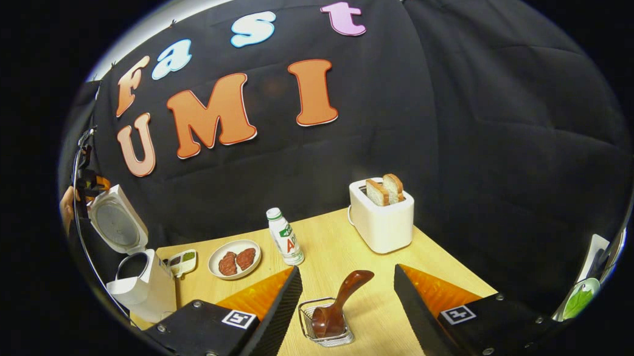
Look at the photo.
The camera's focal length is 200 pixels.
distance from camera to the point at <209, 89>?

0.604 metres

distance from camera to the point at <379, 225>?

0.429 metres

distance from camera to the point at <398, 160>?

0.814 metres

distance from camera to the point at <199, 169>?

0.694 metres

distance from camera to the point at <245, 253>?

0.587 metres

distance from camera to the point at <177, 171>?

0.669 metres

